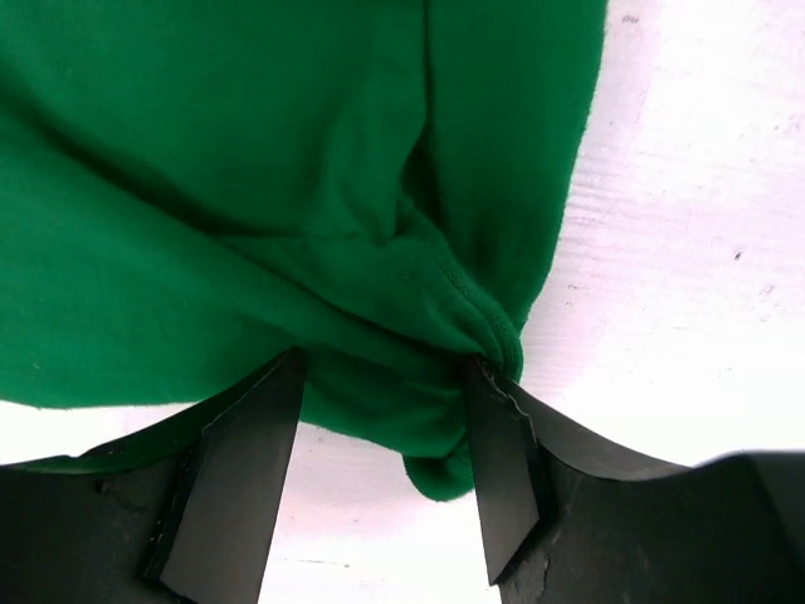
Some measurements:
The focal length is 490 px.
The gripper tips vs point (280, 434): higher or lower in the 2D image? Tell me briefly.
In the 2D image, the gripper tips appear higher than point (280, 434).
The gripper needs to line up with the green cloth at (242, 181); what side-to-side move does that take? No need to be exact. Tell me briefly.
32 mm left to line up with the green cloth at (242, 181).
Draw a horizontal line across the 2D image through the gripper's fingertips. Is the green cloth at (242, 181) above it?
Yes.
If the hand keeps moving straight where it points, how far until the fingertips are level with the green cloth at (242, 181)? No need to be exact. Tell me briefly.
The green cloth at (242, 181) is 15 mm ahead.
